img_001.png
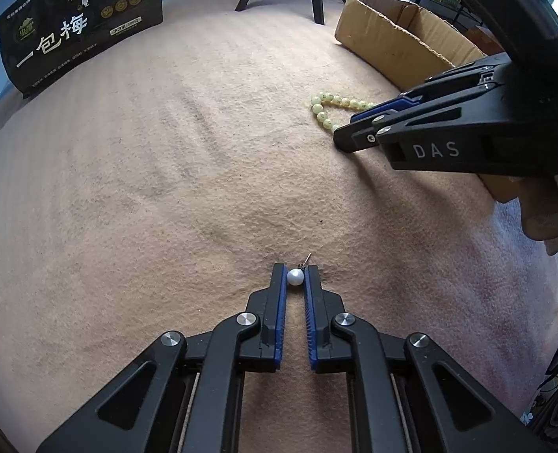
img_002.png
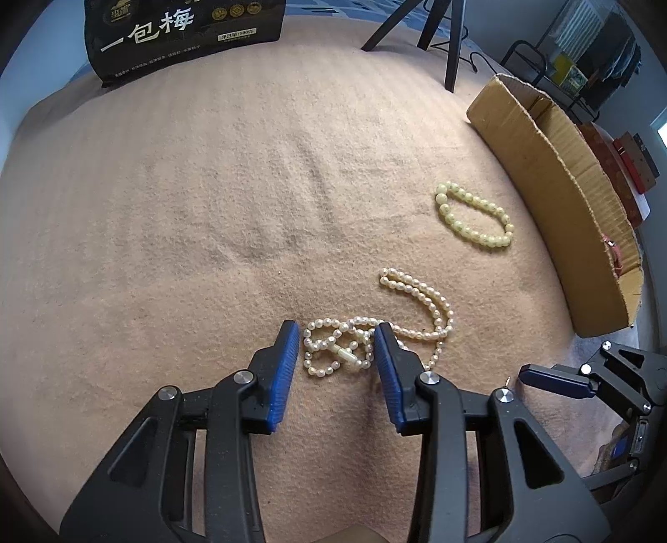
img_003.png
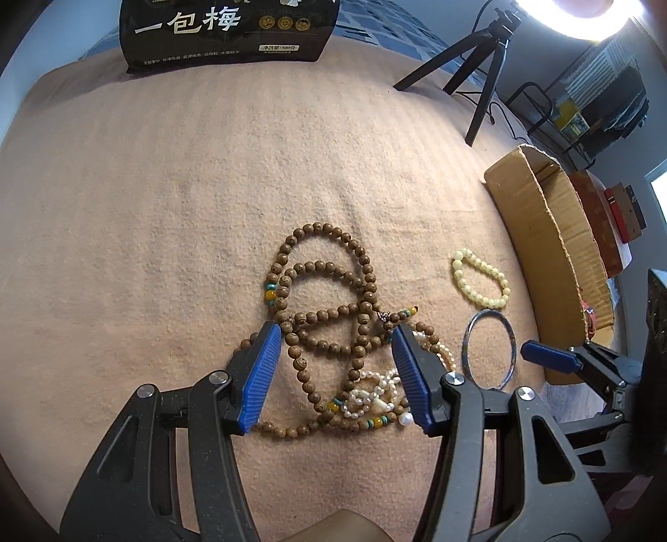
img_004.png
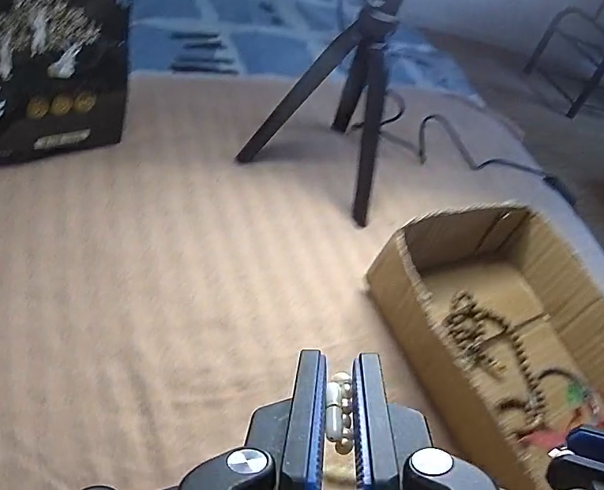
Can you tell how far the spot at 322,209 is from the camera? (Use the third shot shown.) 16.8 cm
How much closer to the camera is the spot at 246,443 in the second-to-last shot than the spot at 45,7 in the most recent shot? 18.5 cm
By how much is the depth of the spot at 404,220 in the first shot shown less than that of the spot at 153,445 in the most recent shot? 11.1 cm
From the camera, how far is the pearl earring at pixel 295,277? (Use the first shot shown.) 11.8 cm
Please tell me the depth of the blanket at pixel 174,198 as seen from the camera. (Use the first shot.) 13.1 cm
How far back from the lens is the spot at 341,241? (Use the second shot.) 14.0 cm
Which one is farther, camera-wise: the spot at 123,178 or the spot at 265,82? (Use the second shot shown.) the spot at 265,82
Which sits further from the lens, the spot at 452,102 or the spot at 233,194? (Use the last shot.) the spot at 452,102
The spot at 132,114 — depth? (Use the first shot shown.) 15.1 cm
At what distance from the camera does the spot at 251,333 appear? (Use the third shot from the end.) 11.6 cm
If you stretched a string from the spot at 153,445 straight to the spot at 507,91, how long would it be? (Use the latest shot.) 173.7 cm
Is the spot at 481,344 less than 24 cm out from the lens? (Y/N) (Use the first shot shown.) Y
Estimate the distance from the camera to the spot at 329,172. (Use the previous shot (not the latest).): 18.1 cm
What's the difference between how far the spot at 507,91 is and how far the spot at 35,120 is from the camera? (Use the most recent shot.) 127.8 cm
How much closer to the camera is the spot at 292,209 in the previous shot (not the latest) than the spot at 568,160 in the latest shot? 123.5 cm
